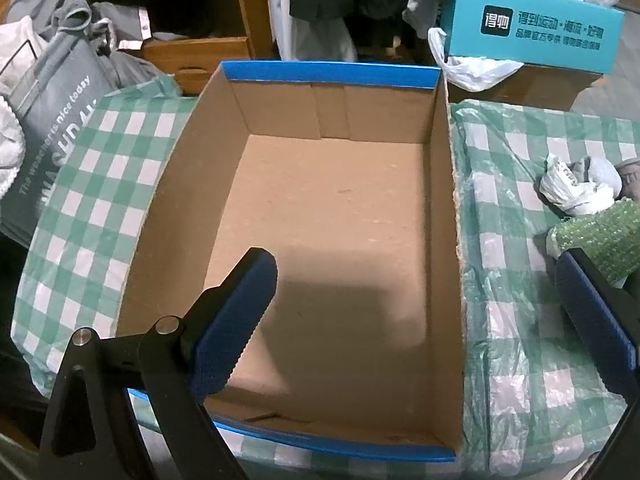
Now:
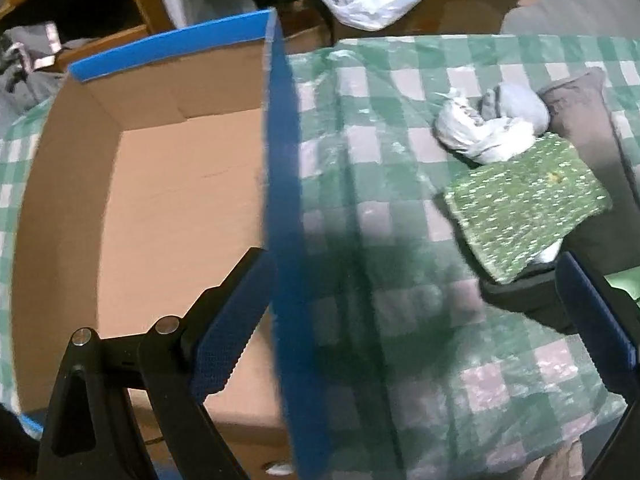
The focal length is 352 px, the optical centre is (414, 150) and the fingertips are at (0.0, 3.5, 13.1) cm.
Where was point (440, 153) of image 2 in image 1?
[539, 203]
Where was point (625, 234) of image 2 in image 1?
out of view
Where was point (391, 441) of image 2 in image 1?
[486, 425]
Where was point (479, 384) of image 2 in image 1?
[555, 385]
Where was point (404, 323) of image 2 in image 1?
[507, 330]
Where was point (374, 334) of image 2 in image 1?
[485, 337]
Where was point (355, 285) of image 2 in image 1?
[474, 296]
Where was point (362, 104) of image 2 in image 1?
[484, 156]
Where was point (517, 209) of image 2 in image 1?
[602, 250]
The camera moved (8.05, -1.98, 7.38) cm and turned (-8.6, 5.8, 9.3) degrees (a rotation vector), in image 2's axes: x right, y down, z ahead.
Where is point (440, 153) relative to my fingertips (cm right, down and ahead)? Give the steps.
In image 1: (539, 203)
Lens distortion: too large to triangulate
Depth: about 31.0 cm
Right of the camera = (x - centre x) * depth / focal length = (440 - 414) * 31.0 / 352 = 2.3 cm
Down from the camera = (y - centre y) * depth / focal length = (153 - 150) * 31.0 / 352 = 0.3 cm
Offset = (right, down, depth) - fingertips = (2.3, 0.3, 31.0) - (0.0, 3.5, 13.1) = (2.3, -3.2, 17.9) cm
Between the fingers? no
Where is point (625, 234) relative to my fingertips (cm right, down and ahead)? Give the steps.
In image 1: out of view, so can't triangulate
Depth: about 25.8 cm
Right of the camera: about 18.2 cm
Down from the camera: about 7.2 cm
Offset = (right, down, depth) - fingertips = (18.2, 7.2, 25.8) - (0.0, 3.5, 13.1) = (18.2, 3.7, 12.7) cm
Between the fingers? no
